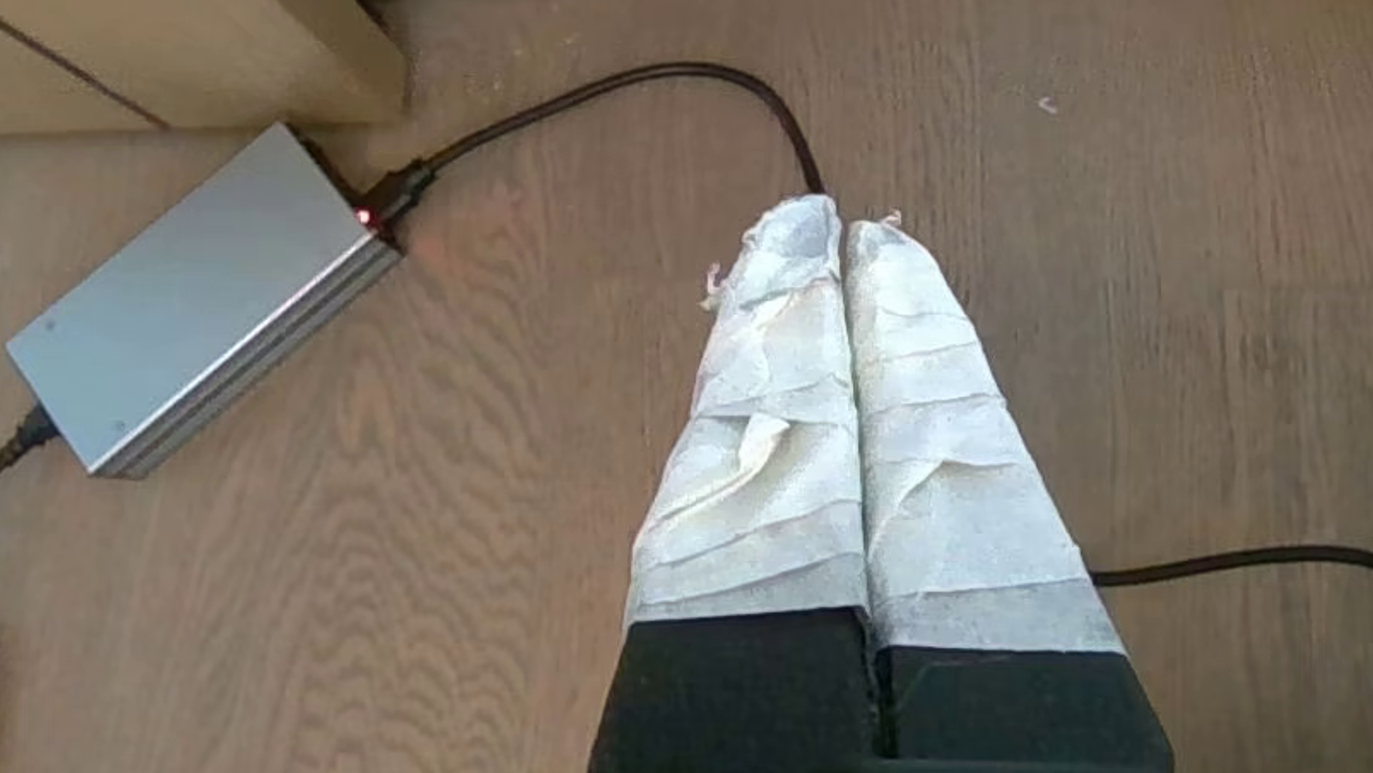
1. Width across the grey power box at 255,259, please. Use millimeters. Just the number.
114
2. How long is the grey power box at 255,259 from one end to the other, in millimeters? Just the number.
217
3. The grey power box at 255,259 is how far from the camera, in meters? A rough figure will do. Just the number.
0.68
